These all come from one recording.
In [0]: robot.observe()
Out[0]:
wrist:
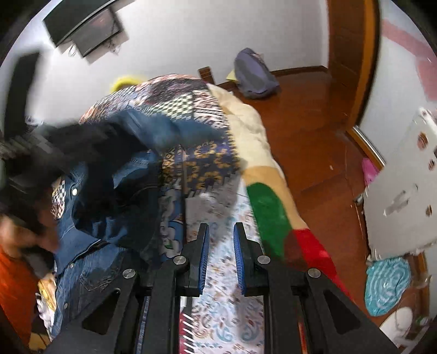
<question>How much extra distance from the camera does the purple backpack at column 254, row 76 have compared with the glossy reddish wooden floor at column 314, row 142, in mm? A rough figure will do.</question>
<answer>233 mm</answer>
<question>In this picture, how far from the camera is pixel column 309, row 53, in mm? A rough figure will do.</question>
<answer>1220 mm</answer>
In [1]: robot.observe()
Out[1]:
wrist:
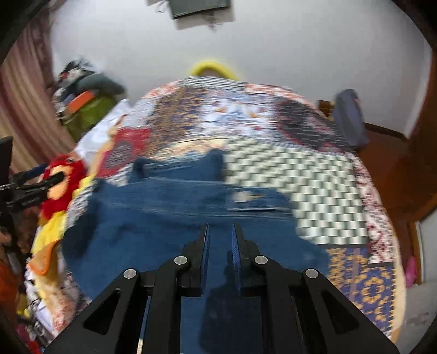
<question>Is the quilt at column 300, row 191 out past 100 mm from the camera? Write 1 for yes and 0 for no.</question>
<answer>1</answer>
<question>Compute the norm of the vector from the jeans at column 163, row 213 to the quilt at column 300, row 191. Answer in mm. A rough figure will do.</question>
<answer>216 mm</answer>
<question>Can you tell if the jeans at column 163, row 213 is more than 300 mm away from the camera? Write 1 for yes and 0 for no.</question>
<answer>0</answer>
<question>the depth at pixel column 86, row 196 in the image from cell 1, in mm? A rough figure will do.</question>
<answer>336 mm</answer>
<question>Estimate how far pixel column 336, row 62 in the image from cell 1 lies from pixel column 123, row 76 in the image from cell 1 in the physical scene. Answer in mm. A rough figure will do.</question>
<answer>1814 mm</answer>
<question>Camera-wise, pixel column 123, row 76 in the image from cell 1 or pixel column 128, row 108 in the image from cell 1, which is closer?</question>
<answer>pixel column 128, row 108 in the image from cell 1</answer>
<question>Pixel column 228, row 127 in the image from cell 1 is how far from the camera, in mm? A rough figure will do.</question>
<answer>394 mm</answer>
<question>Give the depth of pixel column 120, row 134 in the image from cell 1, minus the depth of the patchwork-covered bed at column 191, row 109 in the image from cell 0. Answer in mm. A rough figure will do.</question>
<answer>75 mm</answer>
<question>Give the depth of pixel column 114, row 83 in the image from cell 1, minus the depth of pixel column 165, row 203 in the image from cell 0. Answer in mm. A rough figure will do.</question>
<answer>835 mm</answer>
